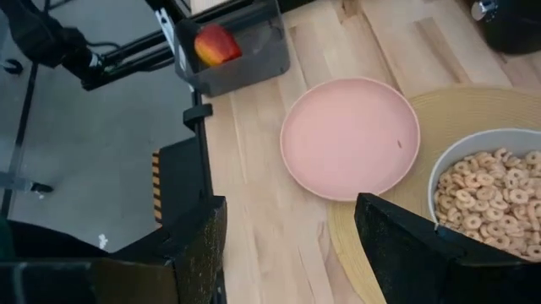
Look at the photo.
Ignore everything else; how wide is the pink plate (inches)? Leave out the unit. 7.8
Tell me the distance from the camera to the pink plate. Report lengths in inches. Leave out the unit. 16.7
